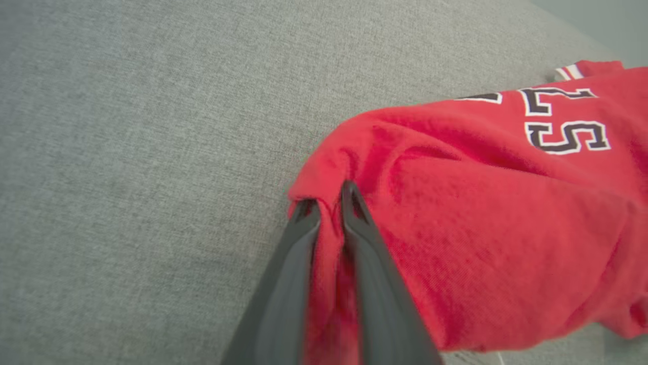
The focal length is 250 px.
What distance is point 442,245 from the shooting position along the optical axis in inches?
4.04

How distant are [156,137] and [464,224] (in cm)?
14.4

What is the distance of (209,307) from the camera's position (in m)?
0.10

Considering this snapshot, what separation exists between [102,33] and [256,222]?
5.07 inches

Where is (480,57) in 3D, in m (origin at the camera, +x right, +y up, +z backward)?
(0.122, 0.089, -0.183)

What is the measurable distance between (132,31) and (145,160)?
7.5 centimetres

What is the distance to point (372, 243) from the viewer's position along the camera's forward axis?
0.242 feet

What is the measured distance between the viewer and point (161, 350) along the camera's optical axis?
0.10 m

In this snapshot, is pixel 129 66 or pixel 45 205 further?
pixel 129 66

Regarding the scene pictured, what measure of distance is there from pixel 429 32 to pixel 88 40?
0.688 ft

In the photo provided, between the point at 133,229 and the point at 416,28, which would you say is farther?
the point at 416,28

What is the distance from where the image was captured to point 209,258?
0.11 metres

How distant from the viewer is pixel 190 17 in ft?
0.45

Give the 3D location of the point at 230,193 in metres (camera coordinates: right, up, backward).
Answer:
(-0.042, -0.009, -0.114)

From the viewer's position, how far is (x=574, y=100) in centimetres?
17.6

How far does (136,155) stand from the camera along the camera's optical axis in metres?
0.11
